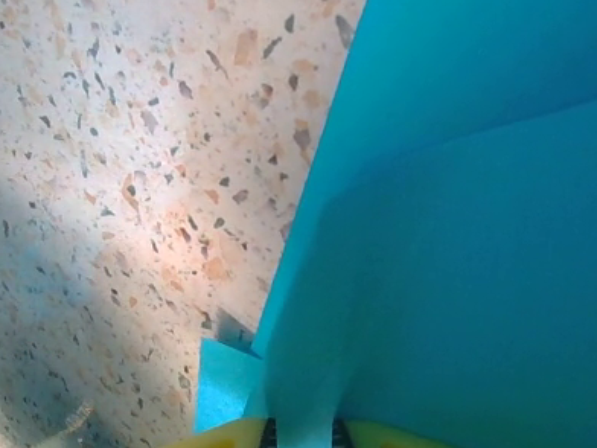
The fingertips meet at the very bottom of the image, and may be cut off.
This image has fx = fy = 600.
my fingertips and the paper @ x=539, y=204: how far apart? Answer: Straight-line range from the fingertips to the paper @ x=539, y=204: 5.4 cm.
